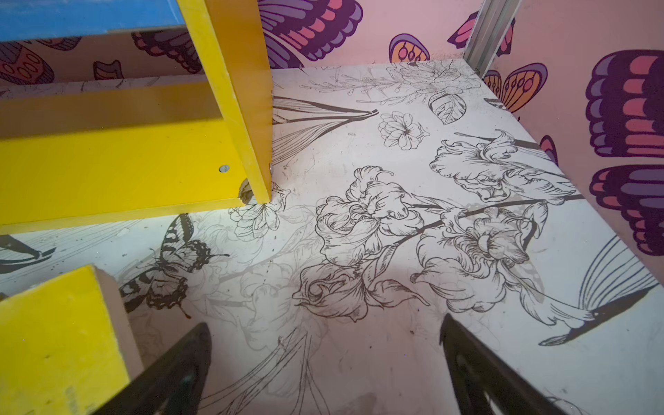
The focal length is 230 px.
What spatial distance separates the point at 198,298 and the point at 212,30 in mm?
156

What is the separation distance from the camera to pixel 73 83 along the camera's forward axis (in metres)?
0.355

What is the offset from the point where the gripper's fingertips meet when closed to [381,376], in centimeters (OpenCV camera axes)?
(3.4, 4.7, 4.5)

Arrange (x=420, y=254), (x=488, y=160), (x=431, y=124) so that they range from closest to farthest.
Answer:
1. (x=420, y=254)
2. (x=488, y=160)
3. (x=431, y=124)

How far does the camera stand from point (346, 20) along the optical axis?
35.3cm

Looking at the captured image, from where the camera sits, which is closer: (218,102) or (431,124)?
(218,102)

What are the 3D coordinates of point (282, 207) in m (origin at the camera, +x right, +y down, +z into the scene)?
(-0.039, 0.005, 0.211)

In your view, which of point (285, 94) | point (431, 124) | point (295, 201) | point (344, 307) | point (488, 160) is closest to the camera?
point (344, 307)

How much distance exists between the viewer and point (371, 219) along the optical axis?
20.2 cm

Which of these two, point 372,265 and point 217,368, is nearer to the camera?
point 217,368

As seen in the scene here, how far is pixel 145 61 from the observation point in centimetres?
37.0

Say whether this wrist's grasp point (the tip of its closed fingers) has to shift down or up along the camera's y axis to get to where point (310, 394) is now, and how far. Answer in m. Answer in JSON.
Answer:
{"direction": "down", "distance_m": 0.053}

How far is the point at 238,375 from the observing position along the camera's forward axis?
14.1 cm

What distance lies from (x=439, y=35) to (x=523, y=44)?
117 mm

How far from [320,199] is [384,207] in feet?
0.190

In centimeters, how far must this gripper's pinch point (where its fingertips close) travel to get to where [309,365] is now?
6.5

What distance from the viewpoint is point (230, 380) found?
0.139 m

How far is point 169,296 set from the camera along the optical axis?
0.552 feet

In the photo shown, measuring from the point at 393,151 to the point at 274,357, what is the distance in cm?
20.4

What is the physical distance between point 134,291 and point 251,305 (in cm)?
8.9

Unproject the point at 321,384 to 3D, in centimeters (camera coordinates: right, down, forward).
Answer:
(-0.3, 10.0, 13.7)

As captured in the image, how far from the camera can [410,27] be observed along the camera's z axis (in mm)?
368

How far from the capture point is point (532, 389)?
0.061 meters

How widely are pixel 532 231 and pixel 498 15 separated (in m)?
0.335

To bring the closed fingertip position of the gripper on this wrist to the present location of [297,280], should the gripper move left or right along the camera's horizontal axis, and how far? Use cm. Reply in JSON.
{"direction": "left", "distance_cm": 2.0}

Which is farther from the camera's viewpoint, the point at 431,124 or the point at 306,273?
the point at 431,124

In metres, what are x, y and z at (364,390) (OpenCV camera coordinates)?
(0.022, 0.102, 0.135)
